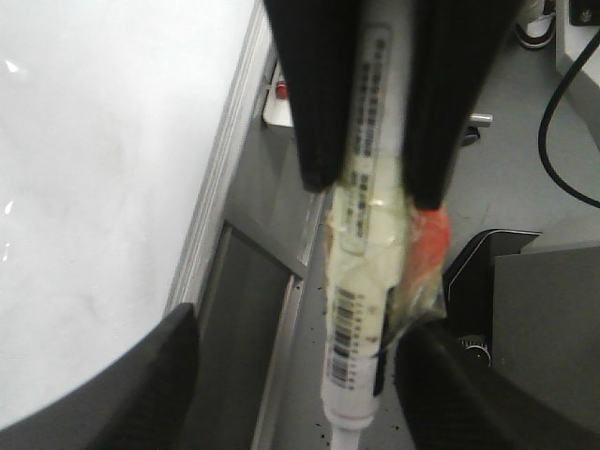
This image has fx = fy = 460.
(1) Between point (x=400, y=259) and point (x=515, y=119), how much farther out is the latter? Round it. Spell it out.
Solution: Forty-two inches
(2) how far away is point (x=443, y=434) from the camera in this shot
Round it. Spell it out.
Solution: Four inches
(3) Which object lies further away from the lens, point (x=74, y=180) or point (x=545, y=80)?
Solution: Point (x=545, y=80)
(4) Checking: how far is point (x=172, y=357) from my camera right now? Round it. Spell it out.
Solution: Four inches
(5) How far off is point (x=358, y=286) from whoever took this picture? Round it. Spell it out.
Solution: Four inches
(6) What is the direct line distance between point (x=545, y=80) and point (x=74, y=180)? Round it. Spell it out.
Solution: Forty-eight inches
